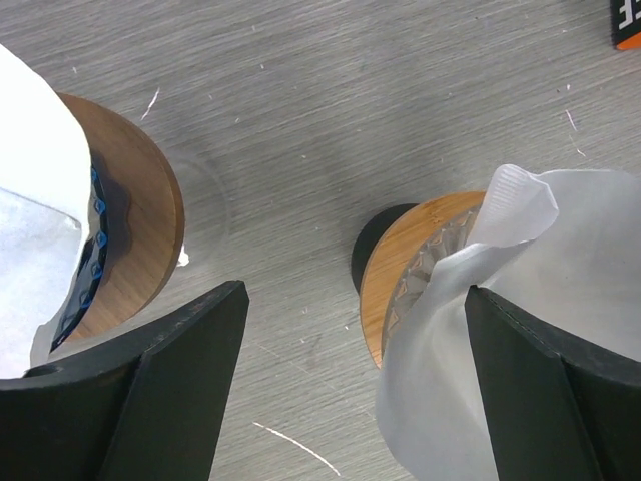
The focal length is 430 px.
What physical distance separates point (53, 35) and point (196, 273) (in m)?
0.192

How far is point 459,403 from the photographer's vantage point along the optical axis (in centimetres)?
14.5

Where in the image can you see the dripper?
[407,261]

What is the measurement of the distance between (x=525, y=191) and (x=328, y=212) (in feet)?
0.706

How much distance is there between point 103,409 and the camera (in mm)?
71

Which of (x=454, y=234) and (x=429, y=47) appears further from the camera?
(x=429, y=47)

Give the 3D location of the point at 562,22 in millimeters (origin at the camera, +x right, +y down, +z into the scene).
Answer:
(183, -165, 310)

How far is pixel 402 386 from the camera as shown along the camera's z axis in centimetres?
13.0

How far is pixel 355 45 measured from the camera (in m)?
0.314

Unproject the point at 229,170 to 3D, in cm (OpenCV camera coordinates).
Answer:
(-6.5, -5.0, 32.2)

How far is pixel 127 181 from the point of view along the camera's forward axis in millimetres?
180

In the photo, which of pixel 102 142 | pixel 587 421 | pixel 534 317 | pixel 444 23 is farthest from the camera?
pixel 444 23

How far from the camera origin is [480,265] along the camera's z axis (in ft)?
0.433

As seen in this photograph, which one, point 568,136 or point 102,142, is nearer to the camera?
point 102,142

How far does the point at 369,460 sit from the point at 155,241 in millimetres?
255

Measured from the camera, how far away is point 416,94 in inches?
12.44

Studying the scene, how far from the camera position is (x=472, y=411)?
0.147 meters
